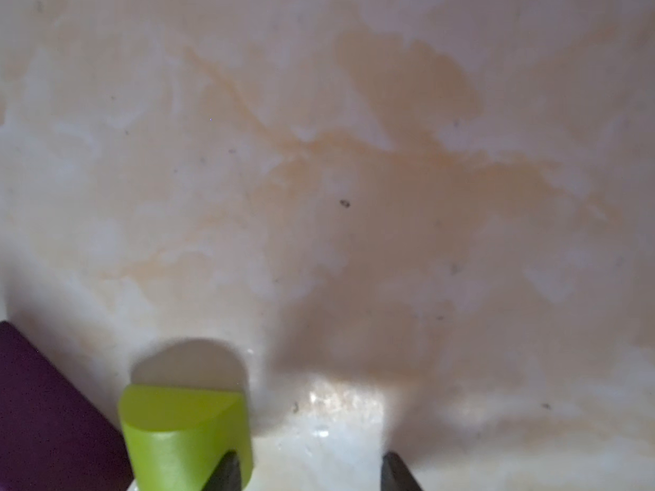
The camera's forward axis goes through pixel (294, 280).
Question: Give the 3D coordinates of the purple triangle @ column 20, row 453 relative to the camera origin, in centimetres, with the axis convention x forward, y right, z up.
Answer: 8.6, -6.8, -4.0

